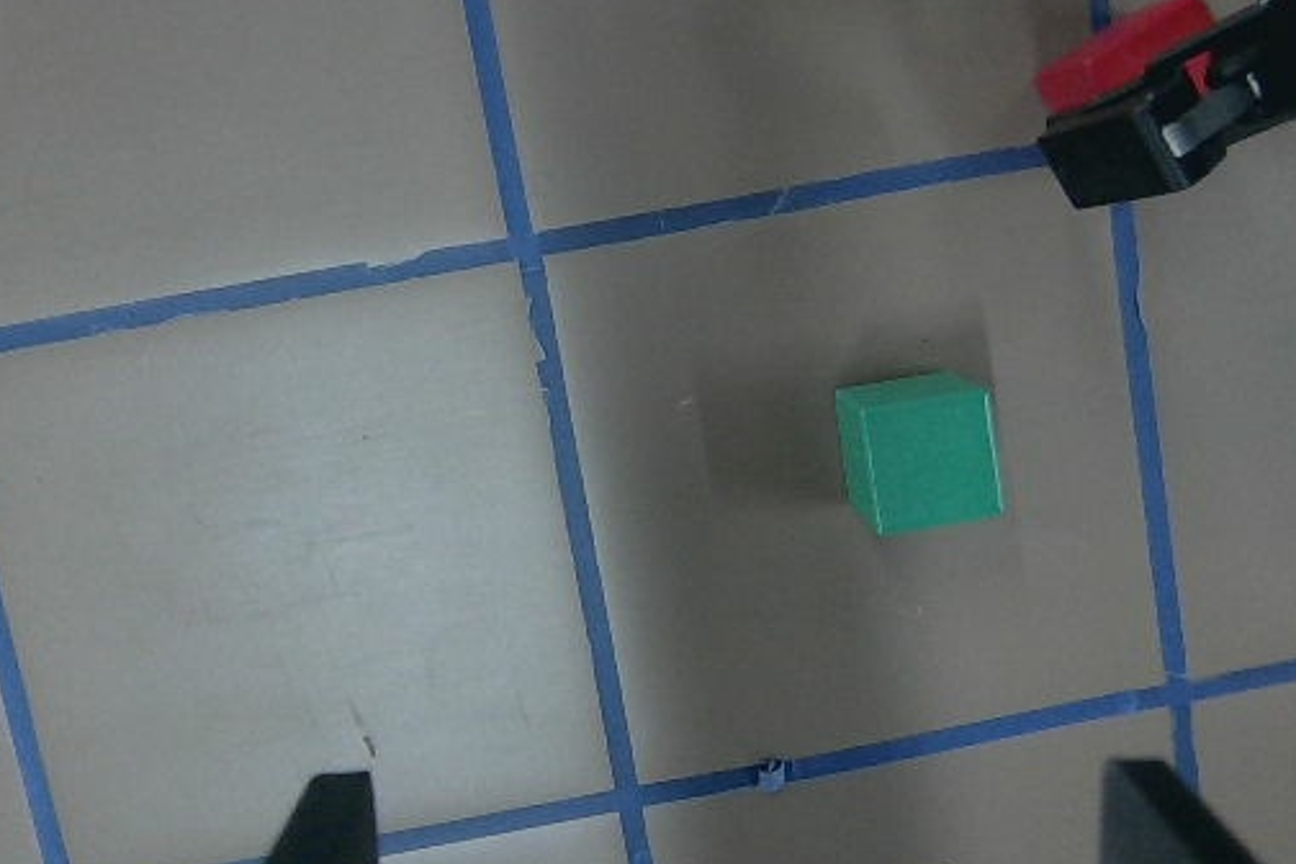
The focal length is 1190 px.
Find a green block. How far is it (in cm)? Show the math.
Location: (919, 435)
Edge pixels: (844, 463), (994, 442)
Size in pixels = √((994 − 844)² + (463 − 442)²) = 151 px
Actual size ≈ 5.8 cm
Distance from the camera = focal length × actual size ÷ size in pixels = 1190 × 5.8 ÷ 151 = 45.7 cm
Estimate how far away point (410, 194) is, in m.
0.469
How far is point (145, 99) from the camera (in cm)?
46.0
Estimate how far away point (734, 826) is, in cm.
51.2
